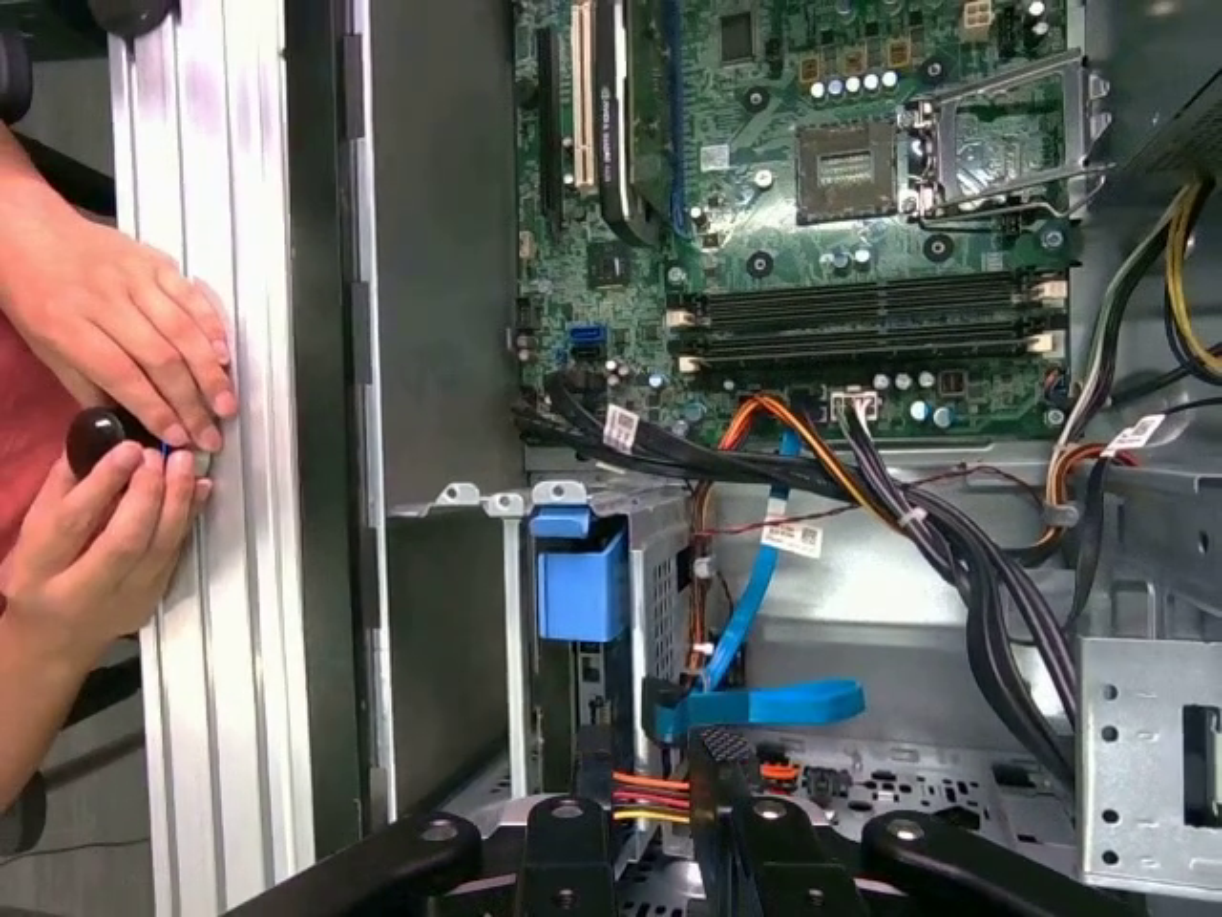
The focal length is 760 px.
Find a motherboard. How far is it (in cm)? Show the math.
Location: (757, 214)
Endpoints: (520, 221), (1072, 221)
Span in pixels = 1072 − 520 = 552 px
Actual span ≈ 24.7 cm
Depth = focal length × actual span ÷ span in pixels = 760 × 24.7 ÷ 552 = 34.0 cm
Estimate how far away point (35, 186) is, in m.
0.473
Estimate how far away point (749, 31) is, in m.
0.344
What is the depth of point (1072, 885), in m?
0.096
